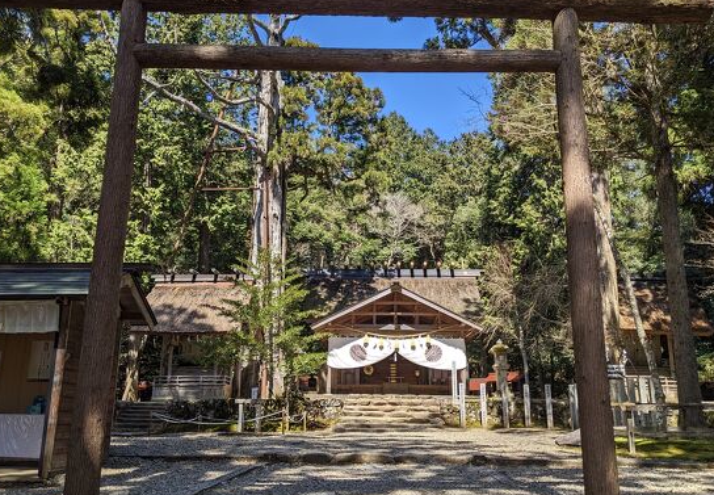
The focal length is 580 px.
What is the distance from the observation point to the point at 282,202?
66.8 ft

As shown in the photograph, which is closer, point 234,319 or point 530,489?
point 530,489

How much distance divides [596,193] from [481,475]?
12555 mm

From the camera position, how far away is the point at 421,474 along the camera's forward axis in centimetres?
796

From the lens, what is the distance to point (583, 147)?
5.22 m

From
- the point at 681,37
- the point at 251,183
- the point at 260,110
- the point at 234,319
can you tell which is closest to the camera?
the point at 681,37

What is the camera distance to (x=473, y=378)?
27.8 meters

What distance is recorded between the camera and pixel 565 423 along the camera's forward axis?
57.2ft

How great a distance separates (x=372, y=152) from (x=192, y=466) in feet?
45.2

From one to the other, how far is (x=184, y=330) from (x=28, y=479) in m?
14.3

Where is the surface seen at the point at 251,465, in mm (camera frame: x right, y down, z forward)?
(-1619, 3333, 8878)

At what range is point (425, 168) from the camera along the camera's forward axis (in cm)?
4157

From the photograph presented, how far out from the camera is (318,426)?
17331 mm

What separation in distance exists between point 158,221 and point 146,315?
1474 centimetres

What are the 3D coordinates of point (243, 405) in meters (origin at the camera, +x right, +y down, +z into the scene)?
(-3.15, 4.37, 16.07)

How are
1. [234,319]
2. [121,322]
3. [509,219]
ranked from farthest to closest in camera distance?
[509,219], [234,319], [121,322]

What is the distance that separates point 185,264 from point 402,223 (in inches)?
505

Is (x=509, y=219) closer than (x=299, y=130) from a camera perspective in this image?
No

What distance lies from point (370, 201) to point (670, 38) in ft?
39.1

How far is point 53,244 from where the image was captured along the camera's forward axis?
61.3 ft

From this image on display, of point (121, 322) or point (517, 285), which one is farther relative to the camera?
point (517, 285)

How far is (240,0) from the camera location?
548cm

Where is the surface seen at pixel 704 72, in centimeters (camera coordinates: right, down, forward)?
(826, -416, 1384)
